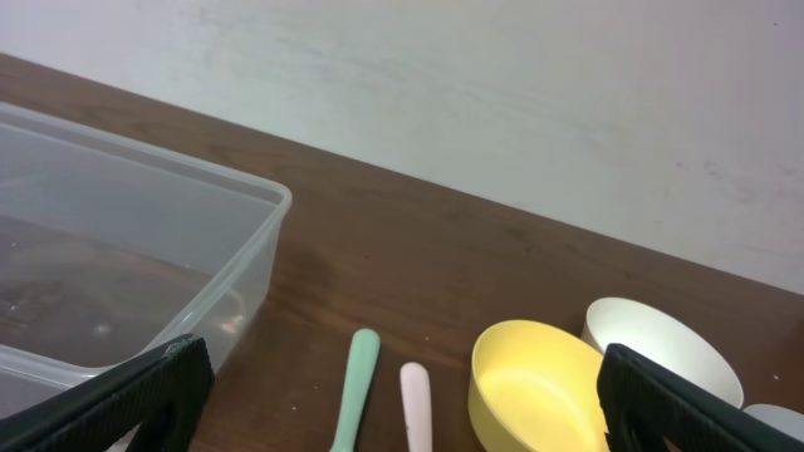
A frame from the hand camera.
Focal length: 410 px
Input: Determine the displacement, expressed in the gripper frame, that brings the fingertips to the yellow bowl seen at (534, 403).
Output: right 10.4 cm, down 18.4 cm and forward 15.6 cm
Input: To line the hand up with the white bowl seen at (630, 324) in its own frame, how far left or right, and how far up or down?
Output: right 21.9 cm and down 17.6 cm
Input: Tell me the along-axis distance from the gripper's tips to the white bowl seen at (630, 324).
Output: 24.1 cm
